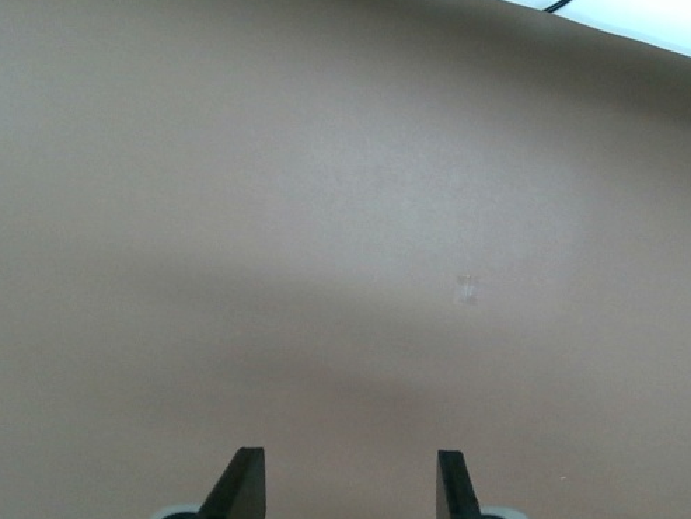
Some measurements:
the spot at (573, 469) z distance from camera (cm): 54.1
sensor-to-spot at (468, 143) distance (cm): 53.0
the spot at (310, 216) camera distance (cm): 54.4
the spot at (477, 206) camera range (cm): 53.3
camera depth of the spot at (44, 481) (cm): 57.4
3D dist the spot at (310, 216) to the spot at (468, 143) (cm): 17.2
